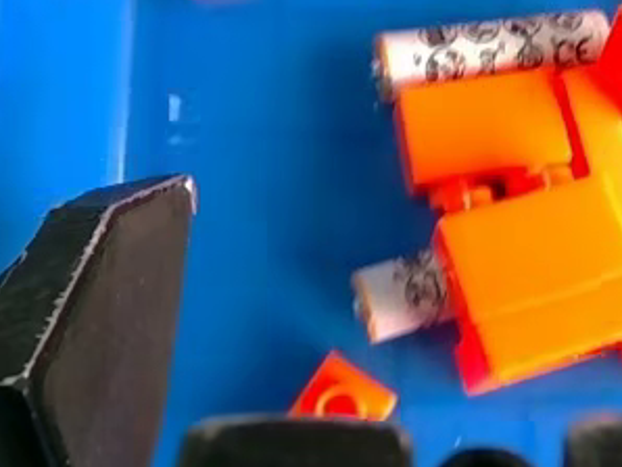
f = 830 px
depth of pixel (424, 430) - 14.5 centimeters
closer to viewer pixel (74, 388) vs pixel (230, 107) - pixel (74, 388)
pixel (362, 320) distance from viewpoint - 14.3 centimeters
pixel (366, 190) to pixel (74, 388) straight line - 9.4 centimeters
viewer distance to pixel (236, 278) - 15.1 centimeters
spatial distance pixel (236, 278) to pixel (424, 430) - 4.3 centimeters
spatial distance pixel (362, 320) to pixel (230, 107) - 4.8 centimeters
